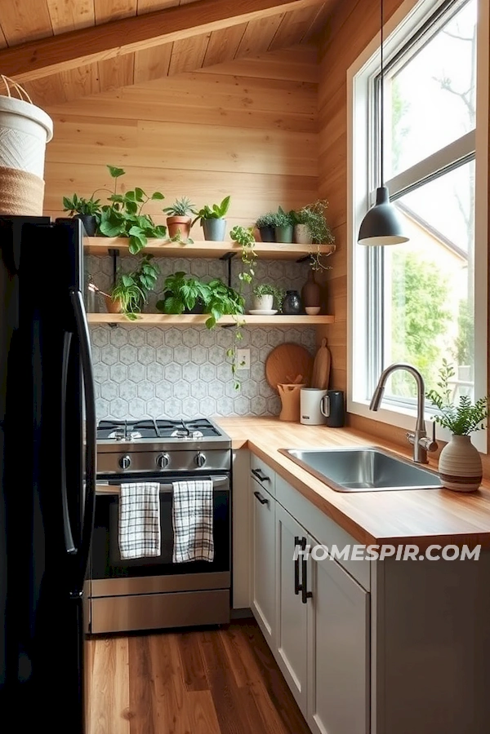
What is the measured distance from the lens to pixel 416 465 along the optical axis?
7.09ft

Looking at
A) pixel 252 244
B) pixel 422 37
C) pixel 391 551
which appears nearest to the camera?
pixel 391 551

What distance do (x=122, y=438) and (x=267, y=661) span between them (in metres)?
1.09

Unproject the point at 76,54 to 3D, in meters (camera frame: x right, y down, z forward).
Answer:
(-0.72, -1.34, 2.72)

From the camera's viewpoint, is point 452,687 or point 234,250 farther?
point 234,250

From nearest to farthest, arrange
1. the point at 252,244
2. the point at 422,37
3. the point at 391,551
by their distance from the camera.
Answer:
1. the point at 391,551
2. the point at 422,37
3. the point at 252,244

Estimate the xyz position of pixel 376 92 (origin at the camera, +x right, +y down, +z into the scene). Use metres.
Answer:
(0.62, -1.28, 2.96)

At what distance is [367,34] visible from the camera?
2.84 m

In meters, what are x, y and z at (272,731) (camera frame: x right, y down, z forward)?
(0.09, 1.19, 2.08)

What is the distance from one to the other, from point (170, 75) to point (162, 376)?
1612 mm

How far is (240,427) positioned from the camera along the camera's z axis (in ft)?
10.3

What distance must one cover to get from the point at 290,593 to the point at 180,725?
0.57 metres

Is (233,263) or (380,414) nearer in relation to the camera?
(380,414)

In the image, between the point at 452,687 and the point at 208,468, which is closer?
the point at 452,687

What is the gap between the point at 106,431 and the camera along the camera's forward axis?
9.79 ft

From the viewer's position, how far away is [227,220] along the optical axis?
11.3ft

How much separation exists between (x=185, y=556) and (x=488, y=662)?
4.89ft

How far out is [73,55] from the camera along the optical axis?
272cm

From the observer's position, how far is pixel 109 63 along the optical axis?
119 inches

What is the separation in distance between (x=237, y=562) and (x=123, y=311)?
1.31 metres

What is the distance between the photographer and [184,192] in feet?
11.2

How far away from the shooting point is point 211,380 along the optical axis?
3482mm

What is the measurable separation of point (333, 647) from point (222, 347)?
202cm
